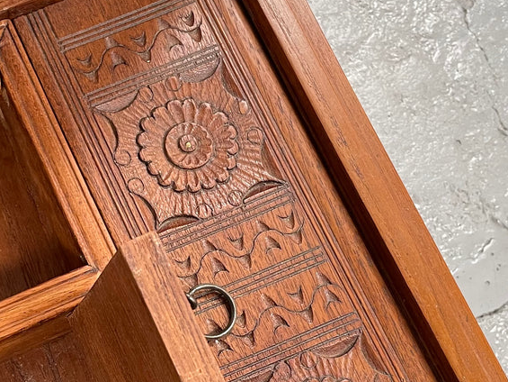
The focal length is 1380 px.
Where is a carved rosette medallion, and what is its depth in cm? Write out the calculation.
Position in the image: (189, 148)
Edge pixels: (98, 107), (271, 180)
Span in the image = √((271 - 98)² + (180 - 107)²) = 188 px
Physical span ≈ 6.6 cm
Depth = focal length × physical span / span in the image = 1380 × 6.6 / 188 = 48.4 cm
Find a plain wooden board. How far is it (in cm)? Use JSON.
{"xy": [411, 253], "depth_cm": 46.9}
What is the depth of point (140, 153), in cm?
48.2
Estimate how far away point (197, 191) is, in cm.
48.2
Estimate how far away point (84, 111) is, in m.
0.482
